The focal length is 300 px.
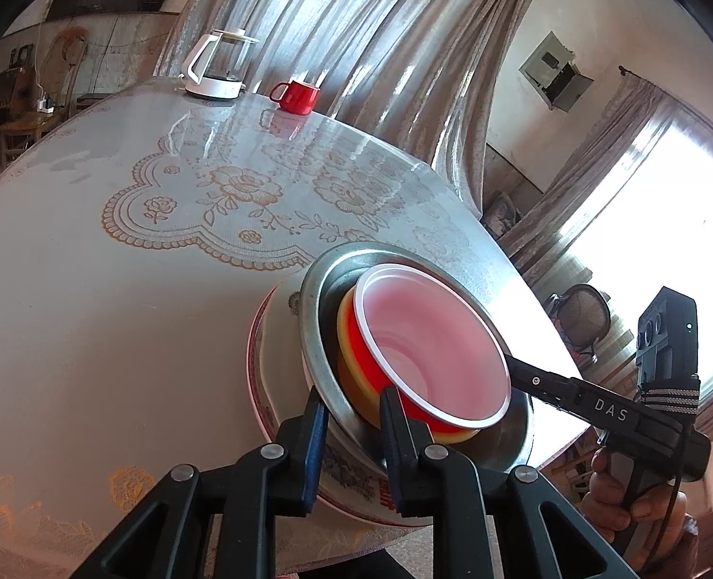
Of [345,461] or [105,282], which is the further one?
[105,282]

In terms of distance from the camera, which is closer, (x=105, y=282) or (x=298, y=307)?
(x=298, y=307)

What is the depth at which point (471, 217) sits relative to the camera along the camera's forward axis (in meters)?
0.77

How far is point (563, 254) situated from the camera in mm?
2064

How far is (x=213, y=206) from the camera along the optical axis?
0.26 m

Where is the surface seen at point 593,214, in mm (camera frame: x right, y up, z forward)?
(1943, 672, 1825)

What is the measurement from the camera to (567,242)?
6.631 feet

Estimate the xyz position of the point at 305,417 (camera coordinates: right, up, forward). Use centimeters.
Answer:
(-1.7, -4.3, 9.3)

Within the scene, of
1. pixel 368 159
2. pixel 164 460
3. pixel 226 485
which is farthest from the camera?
pixel 368 159

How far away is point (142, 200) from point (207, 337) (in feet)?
0.54

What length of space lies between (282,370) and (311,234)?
0.653ft

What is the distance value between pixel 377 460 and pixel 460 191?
7.250 feet

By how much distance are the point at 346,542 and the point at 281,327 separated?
5.10 inches

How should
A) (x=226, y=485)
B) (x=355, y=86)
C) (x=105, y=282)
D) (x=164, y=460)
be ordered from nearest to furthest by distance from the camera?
(x=226, y=485)
(x=164, y=460)
(x=105, y=282)
(x=355, y=86)

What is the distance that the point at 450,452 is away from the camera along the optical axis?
7.1cm

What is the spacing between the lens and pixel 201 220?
0.24 meters

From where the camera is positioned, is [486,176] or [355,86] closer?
[355,86]

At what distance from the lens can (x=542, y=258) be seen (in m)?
2.20

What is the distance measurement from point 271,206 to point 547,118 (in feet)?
9.69

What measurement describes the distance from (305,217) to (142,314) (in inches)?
8.36

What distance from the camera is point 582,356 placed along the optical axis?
1649 mm

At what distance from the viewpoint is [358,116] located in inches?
67.94

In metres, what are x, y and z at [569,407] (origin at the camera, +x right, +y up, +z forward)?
(0.118, -0.062, 0.124)
